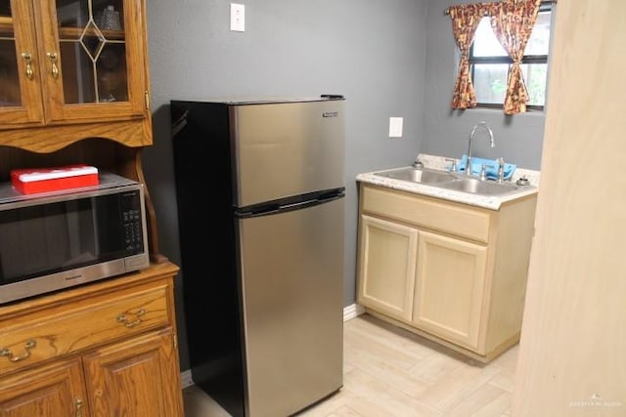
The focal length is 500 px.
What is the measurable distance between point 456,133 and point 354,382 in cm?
171

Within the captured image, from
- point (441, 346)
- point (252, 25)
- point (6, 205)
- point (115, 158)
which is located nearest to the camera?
point (6, 205)

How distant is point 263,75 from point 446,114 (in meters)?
1.36

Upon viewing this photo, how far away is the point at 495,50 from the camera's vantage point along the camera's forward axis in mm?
3076

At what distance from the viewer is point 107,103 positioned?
1655 mm

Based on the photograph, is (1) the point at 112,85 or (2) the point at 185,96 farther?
(2) the point at 185,96

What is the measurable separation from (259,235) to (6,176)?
93 centimetres

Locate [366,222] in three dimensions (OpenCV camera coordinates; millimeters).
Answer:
(334, 86, 3123)

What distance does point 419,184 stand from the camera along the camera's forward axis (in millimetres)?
2855

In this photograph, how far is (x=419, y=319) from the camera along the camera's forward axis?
2938mm

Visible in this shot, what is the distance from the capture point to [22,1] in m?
1.42

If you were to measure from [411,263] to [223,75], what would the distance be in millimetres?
1475

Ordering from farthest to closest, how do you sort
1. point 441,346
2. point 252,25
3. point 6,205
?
point 441,346 > point 252,25 > point 6,205

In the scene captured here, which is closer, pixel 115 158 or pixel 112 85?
pixel 112 85

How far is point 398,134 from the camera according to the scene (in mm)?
3303

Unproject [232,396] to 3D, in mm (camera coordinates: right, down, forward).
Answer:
(-360, 839, 2229)

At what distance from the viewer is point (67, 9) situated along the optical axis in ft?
5.01

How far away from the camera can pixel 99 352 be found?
167 centimetres

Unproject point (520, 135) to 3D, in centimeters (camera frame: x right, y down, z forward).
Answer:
(123, -43, 294)

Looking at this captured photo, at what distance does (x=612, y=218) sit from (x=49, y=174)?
154 centimetres

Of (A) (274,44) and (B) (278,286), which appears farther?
(A) (274,44)

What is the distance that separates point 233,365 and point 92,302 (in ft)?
2.47

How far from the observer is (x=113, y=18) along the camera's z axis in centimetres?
164
